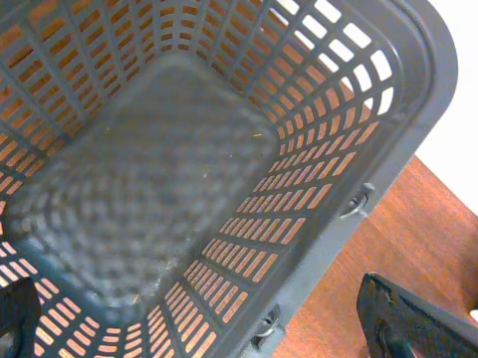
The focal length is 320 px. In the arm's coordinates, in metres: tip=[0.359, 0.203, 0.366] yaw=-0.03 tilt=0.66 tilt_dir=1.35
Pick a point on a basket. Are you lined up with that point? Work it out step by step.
Basket: at (214, 123)
Spot straight below the gripper: (162, 254)
Gap right in the picture ≈ 0.070 m
Gap up in the picture ≈ 0.190 m
Picture right, in the arm's axes = (cos(yaw), sin(yaw)) = (cos(-0.03), sin(-0.03)) = (1.000, -0.030)
Picture up, in the arm's axes = (-sin(yaw), cos(yaw)) = (0.030, 1.000)
Move = gap right × picture right + gap up × picture up = 0.070 × (1.000, -0.030) + 0.190 × (0.030, 1.000) = (0.076, 0.188) m
Goal = tip + move = (0.359, 0.203) + (0.076, 0.188) = (0.435, 0.391) m
Distance to move = √(0.076² + 0.188²) = 0.203 m
Lined up (within 0.02 m)? 0.203 ≥ 0.02, so no
